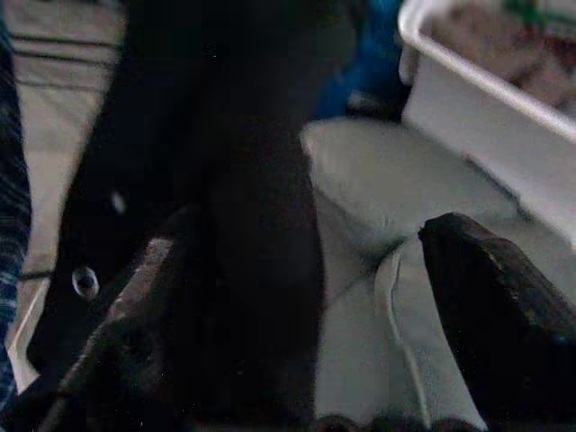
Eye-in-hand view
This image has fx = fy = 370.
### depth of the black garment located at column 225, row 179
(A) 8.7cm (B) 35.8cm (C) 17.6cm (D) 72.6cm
A

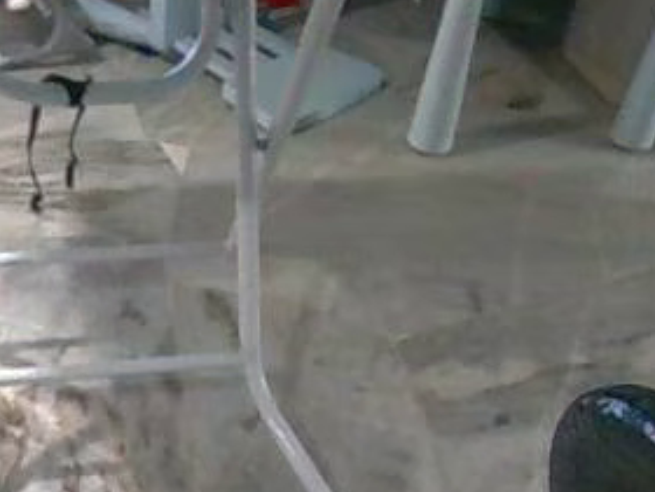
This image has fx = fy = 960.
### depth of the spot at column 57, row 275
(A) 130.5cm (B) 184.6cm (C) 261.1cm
A

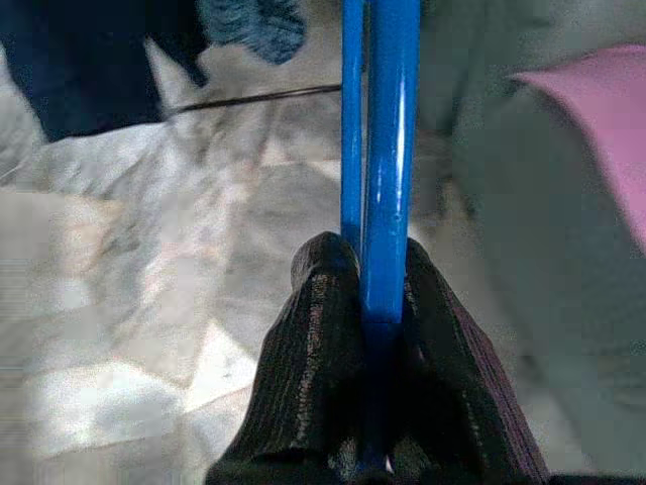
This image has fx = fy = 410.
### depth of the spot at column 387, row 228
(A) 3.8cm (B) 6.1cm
B

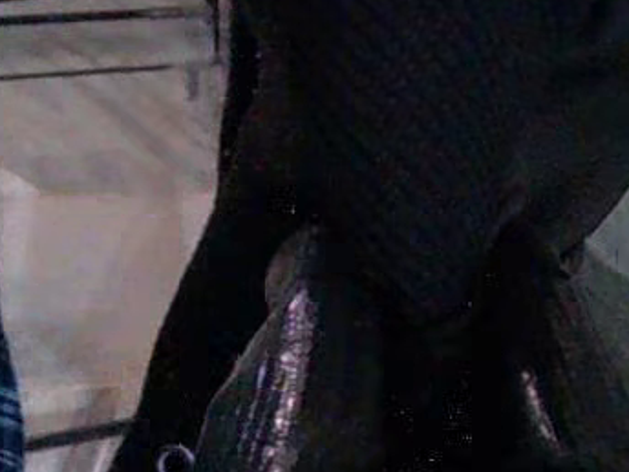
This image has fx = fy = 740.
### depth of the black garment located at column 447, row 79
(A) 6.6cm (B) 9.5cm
A

